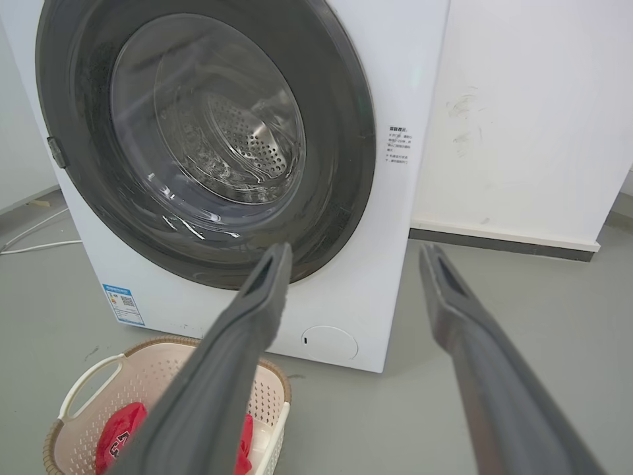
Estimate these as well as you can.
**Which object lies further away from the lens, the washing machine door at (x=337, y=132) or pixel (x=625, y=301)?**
pixel (x=625, y=301)

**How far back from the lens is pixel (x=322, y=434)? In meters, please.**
0.592 meters

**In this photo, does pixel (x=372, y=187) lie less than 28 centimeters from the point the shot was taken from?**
nope

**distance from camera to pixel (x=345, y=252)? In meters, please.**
0.521 meters

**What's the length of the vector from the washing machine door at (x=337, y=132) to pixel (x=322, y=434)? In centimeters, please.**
52.5 centimeters

